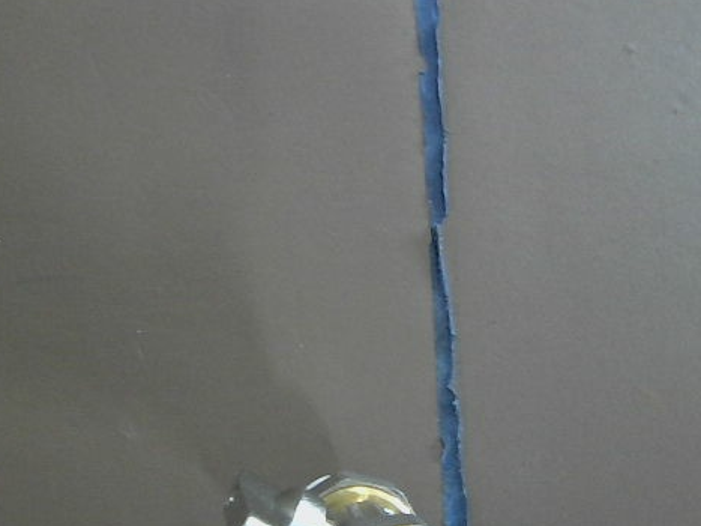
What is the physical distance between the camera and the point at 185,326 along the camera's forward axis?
0.248 metres

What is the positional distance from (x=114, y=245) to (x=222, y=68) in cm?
7.4

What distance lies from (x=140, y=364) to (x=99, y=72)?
0.104 meters

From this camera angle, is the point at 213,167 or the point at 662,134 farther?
the point at 662,134

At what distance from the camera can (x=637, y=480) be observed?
272mm

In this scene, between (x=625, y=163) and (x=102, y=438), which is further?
(x=625, y=163)

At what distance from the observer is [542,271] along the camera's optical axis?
26.7cm

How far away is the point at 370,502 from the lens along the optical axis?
206mm

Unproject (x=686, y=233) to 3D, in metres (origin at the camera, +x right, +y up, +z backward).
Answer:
(0.132, 0.012, -0.276)

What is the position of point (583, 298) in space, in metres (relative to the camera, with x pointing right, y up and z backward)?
(0.089, -0.014, -0.270)

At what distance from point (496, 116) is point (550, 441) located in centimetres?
12.5

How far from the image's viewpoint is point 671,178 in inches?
10.84

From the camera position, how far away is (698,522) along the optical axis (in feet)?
0.906

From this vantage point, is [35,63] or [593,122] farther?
[593,122]

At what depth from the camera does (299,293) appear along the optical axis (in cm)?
25.4

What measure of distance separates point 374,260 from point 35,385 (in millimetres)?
127

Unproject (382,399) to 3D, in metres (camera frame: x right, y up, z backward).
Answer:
(0.012, -0.050, -0.258)

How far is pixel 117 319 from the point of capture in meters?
0.245

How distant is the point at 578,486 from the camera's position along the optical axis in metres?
0.269

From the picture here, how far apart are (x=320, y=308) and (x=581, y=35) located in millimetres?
146

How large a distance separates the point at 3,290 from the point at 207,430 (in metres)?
0.086
